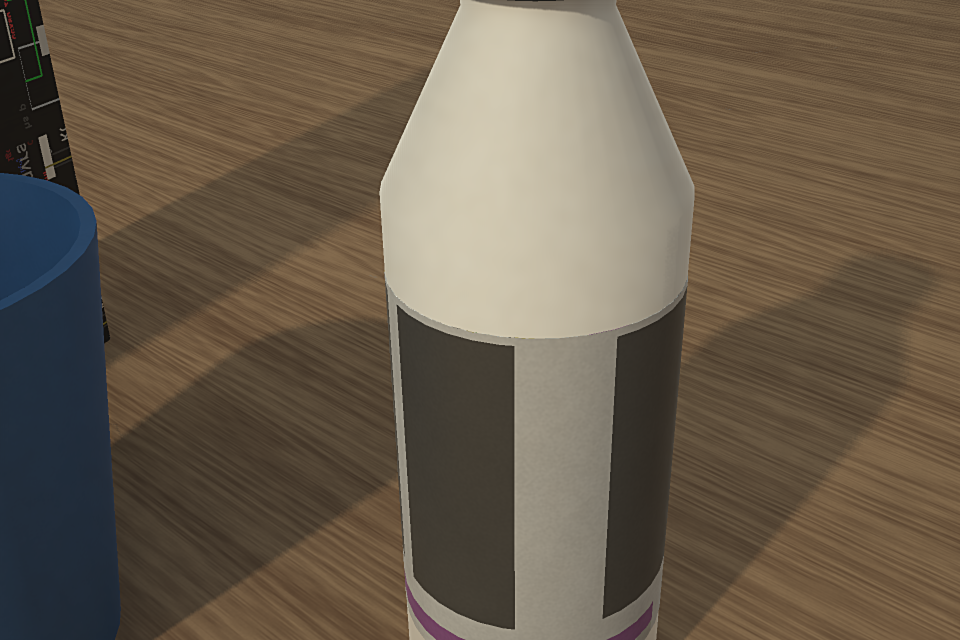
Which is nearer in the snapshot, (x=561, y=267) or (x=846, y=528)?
(x=561, y=267)

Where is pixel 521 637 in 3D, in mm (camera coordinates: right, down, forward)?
(8, 63, 212)

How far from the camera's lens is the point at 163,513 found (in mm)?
291

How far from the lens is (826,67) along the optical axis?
64.4cm

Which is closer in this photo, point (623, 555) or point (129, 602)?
point (623, 555)

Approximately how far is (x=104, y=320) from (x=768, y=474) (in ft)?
0.733

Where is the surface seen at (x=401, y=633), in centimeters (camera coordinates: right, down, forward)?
(-1.8, 7.3, 25.1)

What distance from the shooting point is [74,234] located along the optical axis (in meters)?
0.224

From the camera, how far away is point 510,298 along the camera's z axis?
6.92 inches

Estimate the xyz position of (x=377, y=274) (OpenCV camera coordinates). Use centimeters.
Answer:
(-3.9, -1.7, 41.4)

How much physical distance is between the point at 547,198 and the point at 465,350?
3.1 centimetres

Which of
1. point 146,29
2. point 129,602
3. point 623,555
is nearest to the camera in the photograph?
point 623,555

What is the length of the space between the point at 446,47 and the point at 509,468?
0.243ft

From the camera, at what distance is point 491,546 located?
20.3 centimetres

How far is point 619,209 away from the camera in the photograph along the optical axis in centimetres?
17.3

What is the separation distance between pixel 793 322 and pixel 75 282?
0.255 m

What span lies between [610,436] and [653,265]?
0.033 m

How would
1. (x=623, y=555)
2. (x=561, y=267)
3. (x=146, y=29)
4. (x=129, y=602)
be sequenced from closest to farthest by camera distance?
(x=561, y=267), (x=623, y=555), (x=129, y=602), (x=146, y=29)

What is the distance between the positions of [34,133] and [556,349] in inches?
8.48

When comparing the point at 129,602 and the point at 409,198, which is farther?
the point at 129,602

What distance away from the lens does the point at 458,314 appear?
181 mm

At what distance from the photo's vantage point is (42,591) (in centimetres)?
21.8

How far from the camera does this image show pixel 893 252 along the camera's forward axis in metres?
0.423
